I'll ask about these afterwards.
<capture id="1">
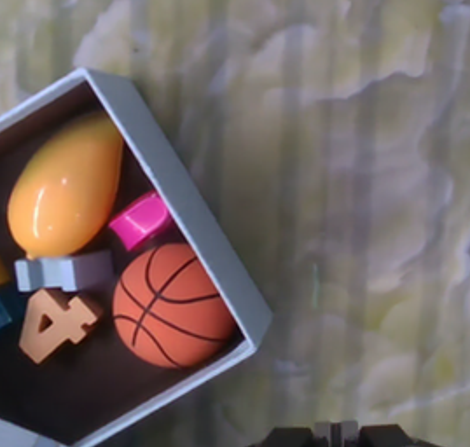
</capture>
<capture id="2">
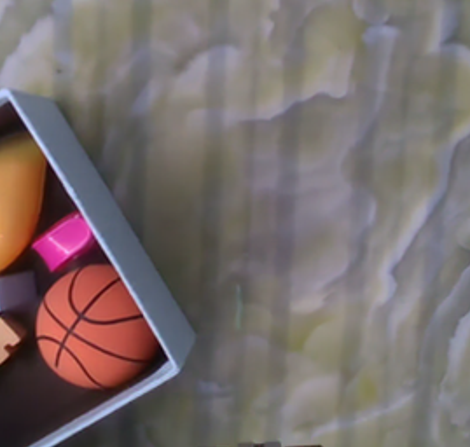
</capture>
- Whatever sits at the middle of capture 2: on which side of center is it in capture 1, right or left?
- Right.
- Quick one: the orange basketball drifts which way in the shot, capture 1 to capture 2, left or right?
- Left.
